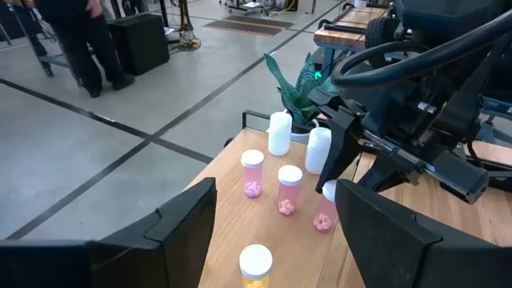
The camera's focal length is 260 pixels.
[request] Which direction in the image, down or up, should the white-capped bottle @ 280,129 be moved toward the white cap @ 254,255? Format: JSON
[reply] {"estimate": "down"}
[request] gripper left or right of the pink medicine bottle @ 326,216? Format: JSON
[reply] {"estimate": "left"}
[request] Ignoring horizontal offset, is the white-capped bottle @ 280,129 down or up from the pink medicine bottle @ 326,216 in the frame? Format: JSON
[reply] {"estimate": "up"}
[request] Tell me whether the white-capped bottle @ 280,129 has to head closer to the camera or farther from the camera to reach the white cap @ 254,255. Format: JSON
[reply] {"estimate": "closer"}
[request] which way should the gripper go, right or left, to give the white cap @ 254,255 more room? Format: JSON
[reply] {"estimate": "right"}
